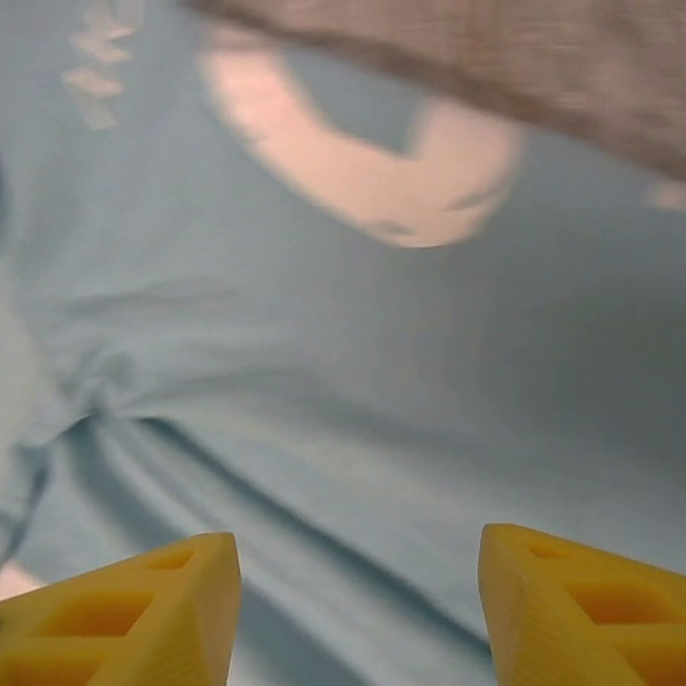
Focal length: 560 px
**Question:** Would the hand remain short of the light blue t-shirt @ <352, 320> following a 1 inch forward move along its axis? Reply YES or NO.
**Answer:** YES

